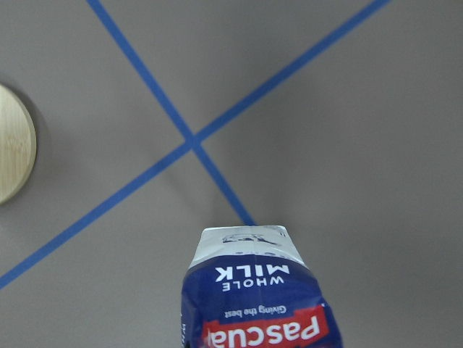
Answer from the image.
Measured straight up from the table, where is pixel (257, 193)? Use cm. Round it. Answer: 0
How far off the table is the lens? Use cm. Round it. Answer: 34
